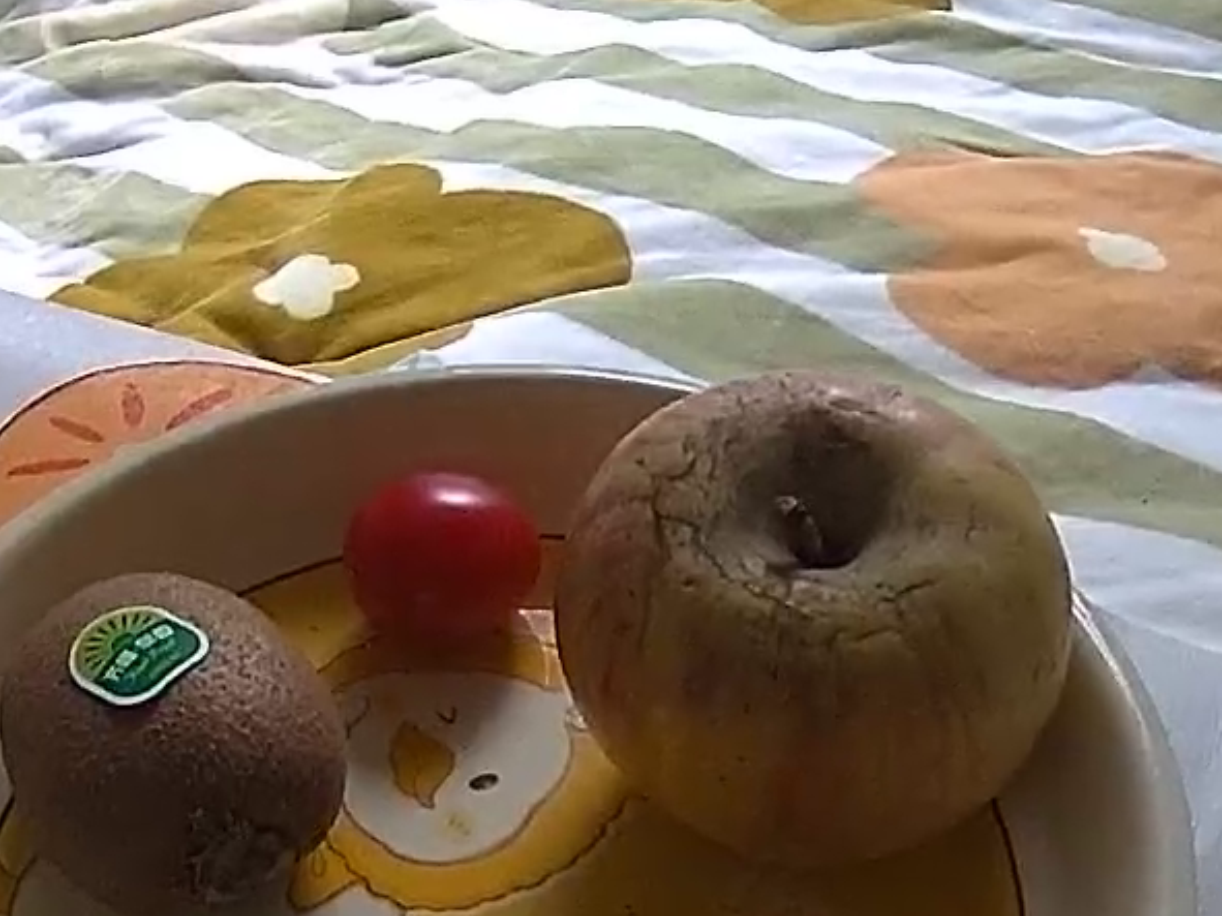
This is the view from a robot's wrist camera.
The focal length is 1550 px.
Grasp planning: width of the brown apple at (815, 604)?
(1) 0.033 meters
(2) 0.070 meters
(2) 0.070 meters
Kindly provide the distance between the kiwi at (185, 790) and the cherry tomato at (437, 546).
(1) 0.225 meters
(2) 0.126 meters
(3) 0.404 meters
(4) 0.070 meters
(4) 0.070 meters
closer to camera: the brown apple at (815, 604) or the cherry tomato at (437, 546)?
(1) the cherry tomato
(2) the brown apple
(2) the brown apple
